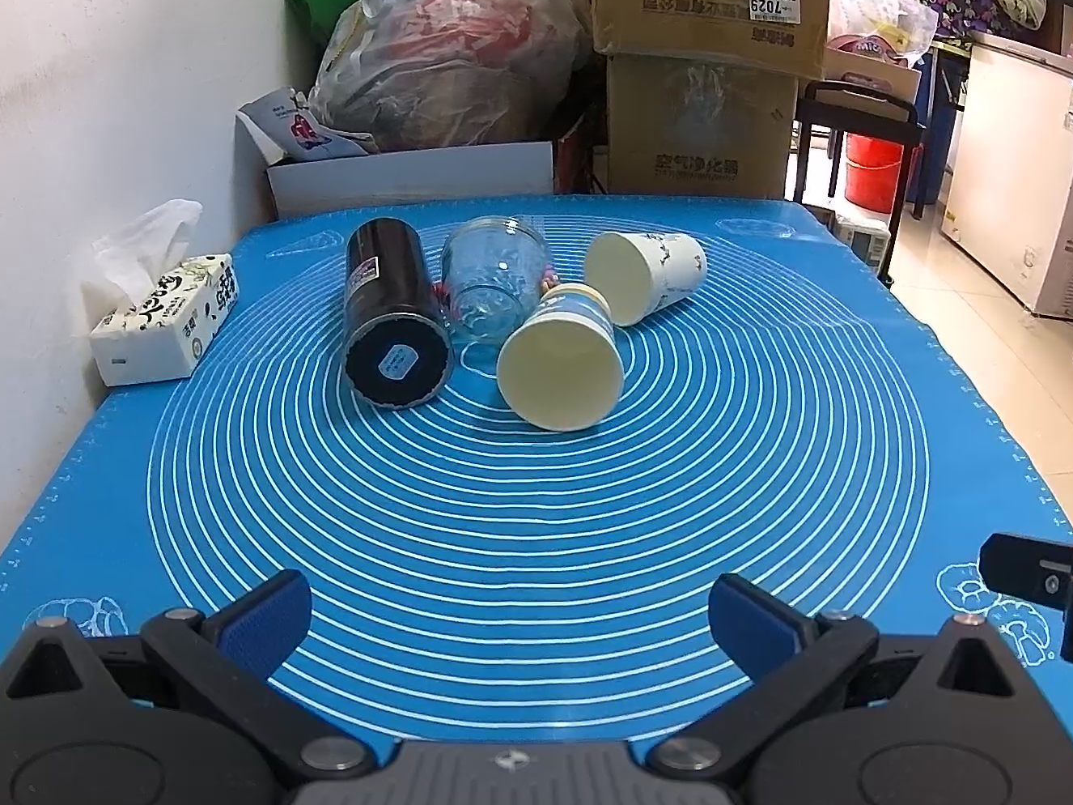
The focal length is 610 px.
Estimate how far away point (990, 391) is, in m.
1.110
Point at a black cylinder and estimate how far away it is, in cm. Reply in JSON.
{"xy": [396, 337], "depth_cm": 34.9}
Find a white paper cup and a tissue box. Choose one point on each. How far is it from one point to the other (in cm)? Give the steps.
White paper cup: at (639, 271), depth ≈ 40.7 cm
Tissue box: at (154, 341), depth ≈ 39.7 cm
Difference across the image ≈ 36.4 cm
Depth difference = 40.7 - 39.7 = 1.0 cm
Distance = √(difference across the image² + depth difference²) = √(36.4² + 1.0²) = 36.4 cm
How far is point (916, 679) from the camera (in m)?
0.066
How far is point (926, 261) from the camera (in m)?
1.647
